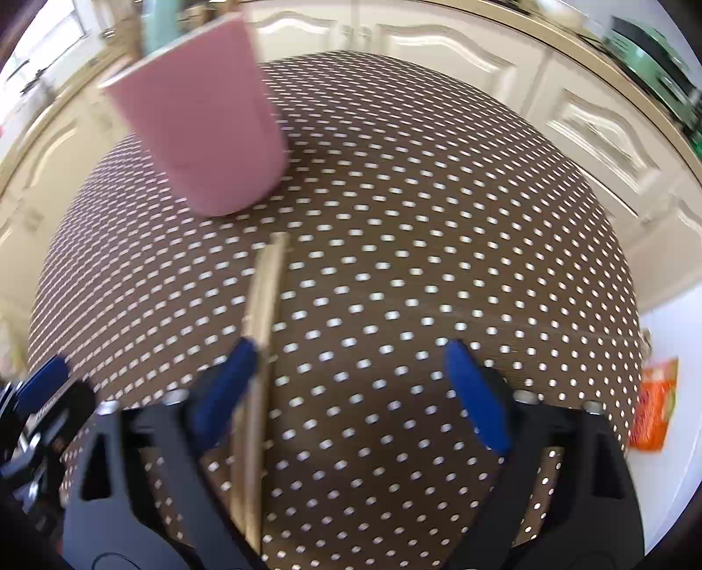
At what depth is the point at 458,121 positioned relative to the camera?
0.171 metres

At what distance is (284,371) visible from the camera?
0.105m

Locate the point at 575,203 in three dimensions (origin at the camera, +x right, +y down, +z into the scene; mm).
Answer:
(159, -47, 140)

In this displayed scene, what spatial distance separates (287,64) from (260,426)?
31.5cm

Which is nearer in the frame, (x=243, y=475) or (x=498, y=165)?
(x=243, y=475)

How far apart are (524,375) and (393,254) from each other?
87 mm

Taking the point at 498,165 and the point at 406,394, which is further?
the point at 498,165

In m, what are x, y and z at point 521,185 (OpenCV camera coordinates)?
(0.109, -0.055, 0.144)

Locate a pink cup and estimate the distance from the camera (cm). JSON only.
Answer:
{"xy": [206, 136], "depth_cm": 9.2}

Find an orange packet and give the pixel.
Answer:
(654, 404)

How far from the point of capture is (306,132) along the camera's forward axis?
165 millimetres

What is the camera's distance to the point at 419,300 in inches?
4.59

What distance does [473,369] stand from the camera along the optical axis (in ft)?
0.280

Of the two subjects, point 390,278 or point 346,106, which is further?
point 346,106

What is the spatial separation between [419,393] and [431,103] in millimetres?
203

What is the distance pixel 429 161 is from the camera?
15.1 cm

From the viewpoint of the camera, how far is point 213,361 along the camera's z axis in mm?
107

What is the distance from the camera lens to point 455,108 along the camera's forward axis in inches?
6.96

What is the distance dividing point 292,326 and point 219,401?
0.159ft
